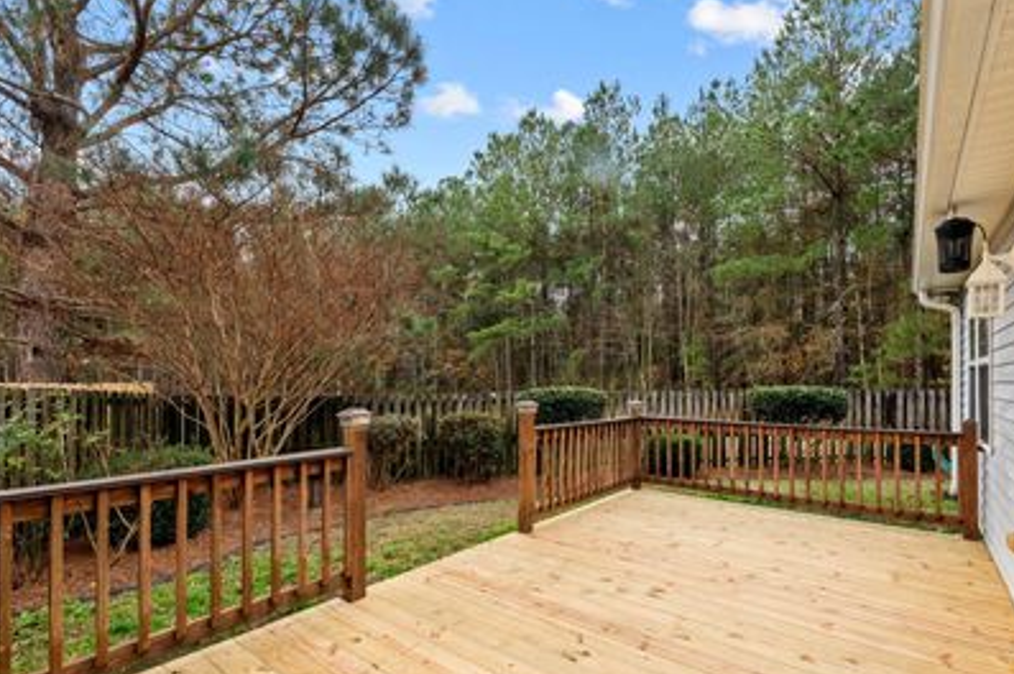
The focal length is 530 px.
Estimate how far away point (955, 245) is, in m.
2.965
